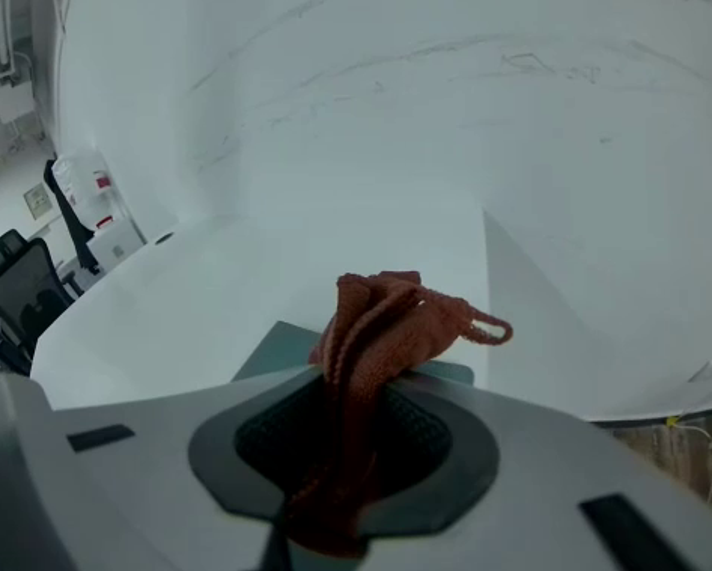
Of the pair the notebook at pixel (274, 353) and the cloth at pixel (381, 338), the one farther out is the notebook.
Measured from the camera, the closer of the surface at (285, 231) and the surface at (425, 330) is the surface at (425, 330).
From the surface at (298, 122) to the cloth at pixel (381, 338) it is 35.1 centimetres.
The 3D distance between the surface at (285, 231) and the notebook at pixel (274, 353) comes to 23.9 centimetres.
In the comparison between the surface at (550, 217) and the surface at (517, 133), the closer to the camera is the surface at (517, 133).
In camera coordinates, the surface at (494, 241) has a depth of 28.6 centimetres.
The estimated depth of the surface at (398, 219) from the camera is 29.3 centimetres.
